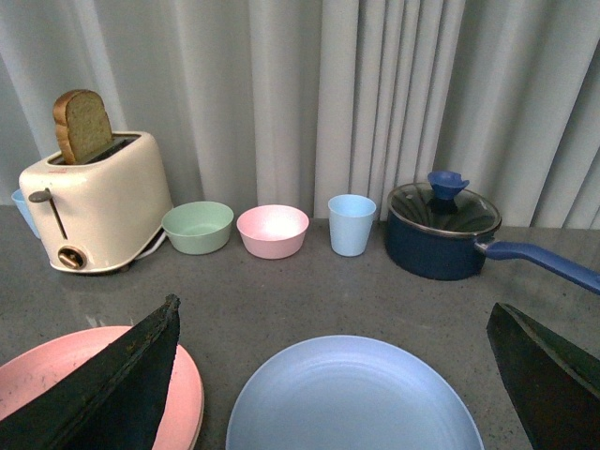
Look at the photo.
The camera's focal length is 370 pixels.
[request] Can you tell how far the light blue plate seen at (332, 393) is from the camera in centimeters? Format: JSON
[reply] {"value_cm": 38.4}
[request] In the end effector's frame, what displacement reaches the pink plate seen at (28, 375) in centimeters? Format: JSON Use signs: + is right and down and forward.
[reply] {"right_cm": -28.8, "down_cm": 25.0, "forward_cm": 17.7}
[request] Measure the sideways offset of the light blue plate seen at (332, 393) from the jaws. Measure in centimeters. Format: JSON Count right as positive.
[reply] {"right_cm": 2.5}
[request] For the hand to aim right at the light blue plate seen at (332, 393), up or down according to its camera? Format: JSON
[reply] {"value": "down"}
